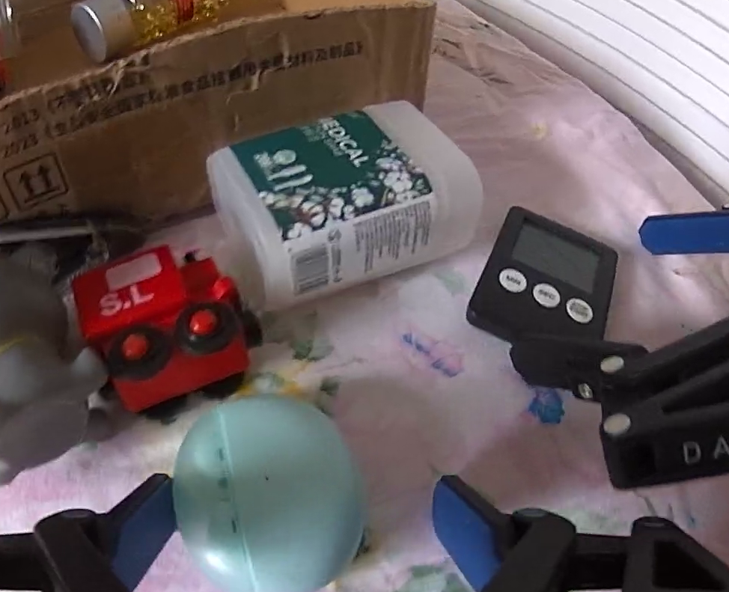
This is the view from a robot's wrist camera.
(1) Looking at this photo, is the spot at pixel [13, 453] farther from the camera than the spot at pixel [483, 221]?
[a] Yes
[b] No
Solution: b
(2) The spot at pixel [504, 238] and the spot at pixel [476, 69]: which of them is farther from the lens?
[a] the spot at pixel [476, 69]
[b] the spot at pixel [504, 238]
Solution: a
(3) What's the distance to the spot at pixel [356, 577] from the camera position?
[a] 36.8 cm
[b] 14.1 cm
[c] 22.8 cm
Solution: b
(4) Which sits closer to the camera, the spot at pixel [223, 239] or the spot at pixel [497, 376], in this frame?
[a] the spot at pixel [497, 376]
[b] the spot at pixel [223, 239]
Solution: a
(5) From the spot at pixel [497, 376], how far is the spot at pixel [504, 238]?
[a] 3.5 cm
[b] 10.6 cm
[c] 2.0 cm
[d] 6.1 cm
Solution: d
